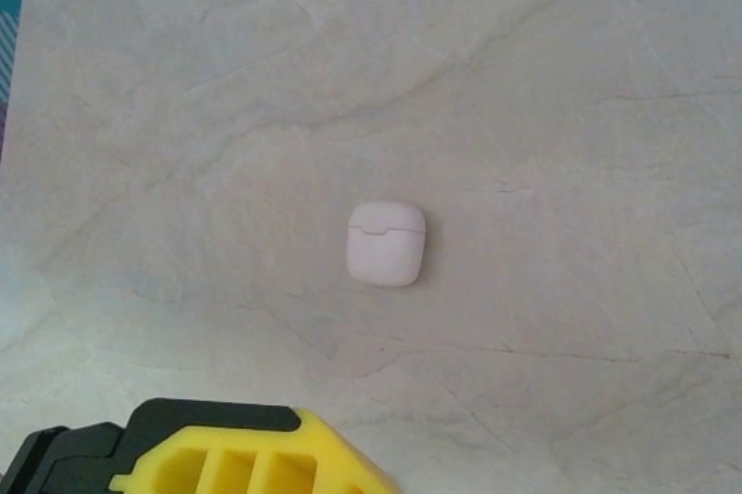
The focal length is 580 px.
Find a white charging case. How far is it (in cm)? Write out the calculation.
Position in the image: (386, 229)
Edge pixels: (386, 201), (386, 286)
Size in pixels = 286 − 201 = 85 px
Real size ≈ 4.4 cm
Distance = focal length × real size ÷ size in pixels = 580 × 4.4 ÷ 85 = 30.0 cm
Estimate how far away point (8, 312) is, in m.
0.54
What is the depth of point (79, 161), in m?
0.48
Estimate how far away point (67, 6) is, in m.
0.49
